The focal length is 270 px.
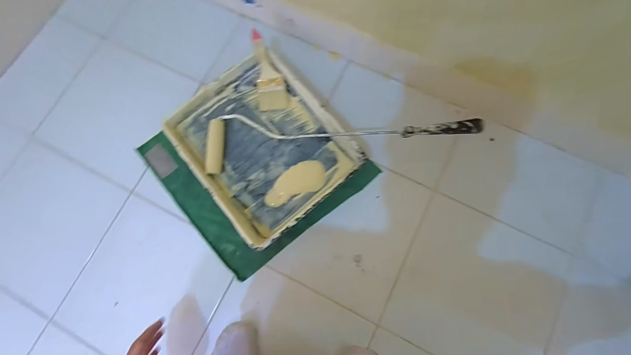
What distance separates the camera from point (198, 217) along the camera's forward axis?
23.42 inches

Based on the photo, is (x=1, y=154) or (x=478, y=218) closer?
(x=478, y=218)

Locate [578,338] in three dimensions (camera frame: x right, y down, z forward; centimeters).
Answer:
(51.5, 31.6, 53.4)

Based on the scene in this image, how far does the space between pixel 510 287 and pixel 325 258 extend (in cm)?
36.0

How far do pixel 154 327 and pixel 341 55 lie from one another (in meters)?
0.676

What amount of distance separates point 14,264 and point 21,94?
16.53 inches

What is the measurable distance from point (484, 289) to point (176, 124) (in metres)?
0.711

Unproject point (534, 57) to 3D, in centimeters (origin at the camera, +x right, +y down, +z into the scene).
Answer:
(39.0, -21.4, 48.6)

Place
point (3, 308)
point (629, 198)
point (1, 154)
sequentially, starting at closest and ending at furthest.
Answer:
point (629, 198) < point (1, 154) < point (3, 308)

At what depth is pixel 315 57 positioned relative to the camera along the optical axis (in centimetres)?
67.2

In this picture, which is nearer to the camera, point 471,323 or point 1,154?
point 471,323

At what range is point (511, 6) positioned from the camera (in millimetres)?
517

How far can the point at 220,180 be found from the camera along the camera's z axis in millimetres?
574

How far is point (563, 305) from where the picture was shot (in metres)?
0.538

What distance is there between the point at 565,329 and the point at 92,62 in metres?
1.201

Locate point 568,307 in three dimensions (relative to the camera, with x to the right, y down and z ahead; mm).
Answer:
(502, 258, 541)

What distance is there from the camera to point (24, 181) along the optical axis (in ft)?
2.153

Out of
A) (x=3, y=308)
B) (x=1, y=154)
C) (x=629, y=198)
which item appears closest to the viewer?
(x=629, y=198)

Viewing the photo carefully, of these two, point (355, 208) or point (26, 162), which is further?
point (26, 162)

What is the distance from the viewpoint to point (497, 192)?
551 mm

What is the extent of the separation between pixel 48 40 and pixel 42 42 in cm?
1.7

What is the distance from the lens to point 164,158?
2.023 feet

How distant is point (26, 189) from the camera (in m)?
0.663
